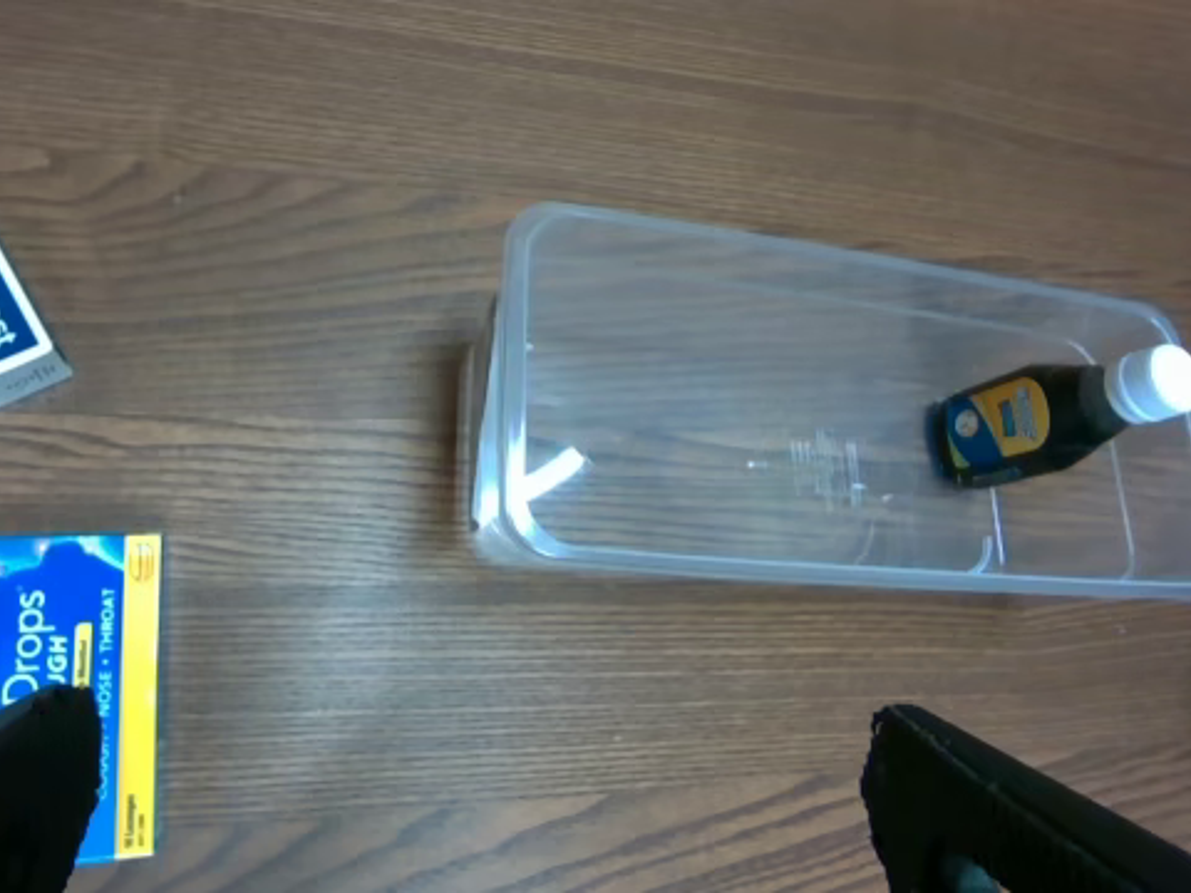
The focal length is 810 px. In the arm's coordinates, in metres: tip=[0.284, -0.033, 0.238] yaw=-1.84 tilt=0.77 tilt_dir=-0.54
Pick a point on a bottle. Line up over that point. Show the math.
Bottle: at (1030, 420)
Going straight down, the gripper lands at: (317, 693)
Gap right in the image: about 0.315 m
Gap up in the image: about 0.125 m
Image right, in the arm's axes = (cos(yaw), sin(yaw)) = (cos(-1.84), sin(-1.84)) = (-0.266, -0.964)
Image up, in the arm's axes = (-sin(yaw), cos(yaw)) = (0.964, -0.266)
Move = gap right * image right + gap up * image up = 0.315 * (-0.266, -0.964) + 0.125 * (0.964, -0.266) = (0.037, -0.337) m
Goal = tip + move = (0.284, -0.033) + (0.037, -0.337) = (0.321, -0.370) m
Length of the move = sqrt(0.037^2 + (-0.337)^2) = 0.339 m
Lined up before moving (within 0.02 m)? 0.339 >= 0.02, so no
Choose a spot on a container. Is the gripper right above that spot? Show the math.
Container: at (710, 368)
Going straight down, the gripper lands at: (317, 693)
Gap right in the image: about 0.187 m
Gap up in the image: about 0.161 m
Image right, in the arm's axes = (cos(yaw), sin(yaw)) = (cos(-1.84), sin(-1.84)) = (-0.266, -0.964)
Image up, in the arm's axes = (-sin(yaw), cos(yaw)) = (0.964, -0.266)
Move = gap right * image right + gap up * image up = 0.187 * (-0.266, -0.964) + 0.161 * (0.964, -0.266) = (0.105, -0.223) m
Goal = tip + move = (0.284, -0.033) + (0.105, -0.223) = (0.389, -0.256) m
Length of the move = sqrt(0.105^2 + (-0.223)^2) = 0.246 m
Lined up (within 0.02 m)? 0.246 >= 0.02, so no
